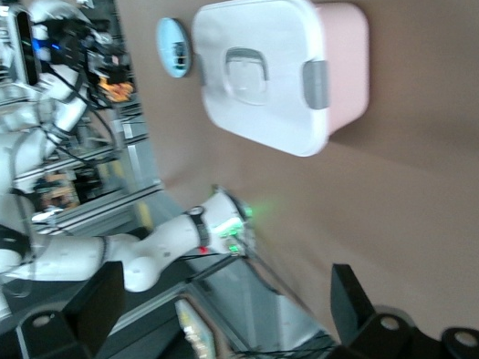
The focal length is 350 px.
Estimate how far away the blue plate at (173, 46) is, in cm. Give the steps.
Physical size ≈ 18.4 cm
Opposite edges: (166, 17), (181, 76)
Size in the image = sqrt((181 - 166)^2 + (76 - 17)^2) = 61 px
Distance from the camera = focal length * physical size / size in the image = 350 * 18.4 / 61 = 105.6 cm
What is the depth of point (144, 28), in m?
1.27
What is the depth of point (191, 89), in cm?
112.5
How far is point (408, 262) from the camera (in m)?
0.63
